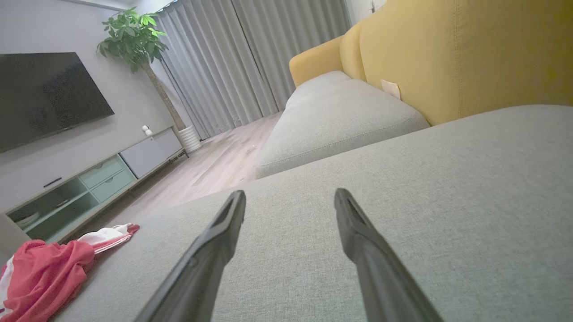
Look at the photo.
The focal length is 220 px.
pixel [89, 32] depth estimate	2.57 m
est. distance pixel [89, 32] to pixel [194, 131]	1.70 m
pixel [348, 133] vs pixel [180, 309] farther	Pixel [348, 133]
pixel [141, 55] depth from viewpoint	3.01 m
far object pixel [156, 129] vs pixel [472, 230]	Pixel [156, 129]
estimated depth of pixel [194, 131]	3.57 m
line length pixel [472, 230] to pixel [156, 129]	3.80 m
